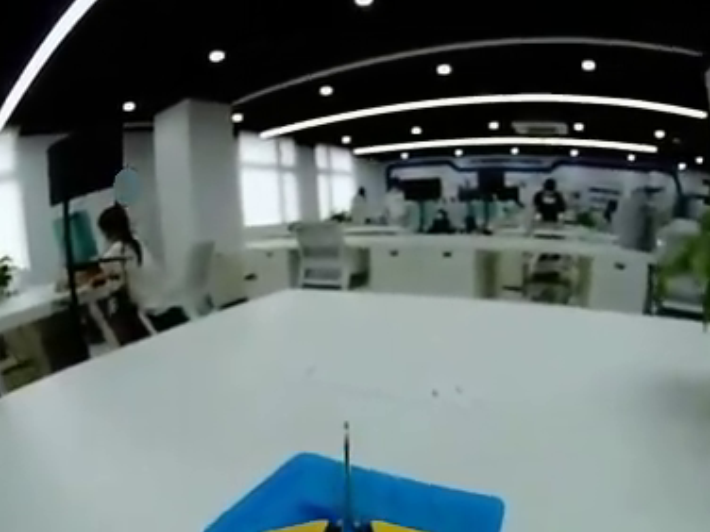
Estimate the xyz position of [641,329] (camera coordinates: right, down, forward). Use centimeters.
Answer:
(62.0, 10.8, 69.8)

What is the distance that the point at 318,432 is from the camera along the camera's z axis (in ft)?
1.356

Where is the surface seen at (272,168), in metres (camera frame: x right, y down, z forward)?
(-1.193, -1.463, 5.728)

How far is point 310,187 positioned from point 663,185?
16.434 ft

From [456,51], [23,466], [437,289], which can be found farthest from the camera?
[456,51]

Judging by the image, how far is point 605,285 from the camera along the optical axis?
85.41 inches

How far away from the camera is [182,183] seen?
158.01 inches

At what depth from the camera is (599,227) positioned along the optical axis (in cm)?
445.5

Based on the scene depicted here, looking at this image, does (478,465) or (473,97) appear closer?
(478,465)

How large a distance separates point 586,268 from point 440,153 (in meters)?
3.607

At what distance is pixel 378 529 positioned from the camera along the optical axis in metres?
0.090

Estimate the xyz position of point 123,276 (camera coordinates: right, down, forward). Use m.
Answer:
(-1.405, 0.017, 2.155)

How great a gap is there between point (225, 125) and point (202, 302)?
2889 millimetres

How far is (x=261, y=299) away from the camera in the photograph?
115.5 centimetres

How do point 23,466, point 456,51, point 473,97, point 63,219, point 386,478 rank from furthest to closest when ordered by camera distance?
point 473,97 > point 456,51 > point 63,219 > point 23,466 > point 386,478

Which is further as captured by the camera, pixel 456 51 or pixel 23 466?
pixel 456 51

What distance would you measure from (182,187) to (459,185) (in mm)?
3607

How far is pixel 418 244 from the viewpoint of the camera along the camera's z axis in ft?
9.040

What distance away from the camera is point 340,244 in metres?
3.073

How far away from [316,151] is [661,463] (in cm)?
590.6

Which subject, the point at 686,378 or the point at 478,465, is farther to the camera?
the point at 686,378

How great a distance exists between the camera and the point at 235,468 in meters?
0.346

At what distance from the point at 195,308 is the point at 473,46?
128.75 inches
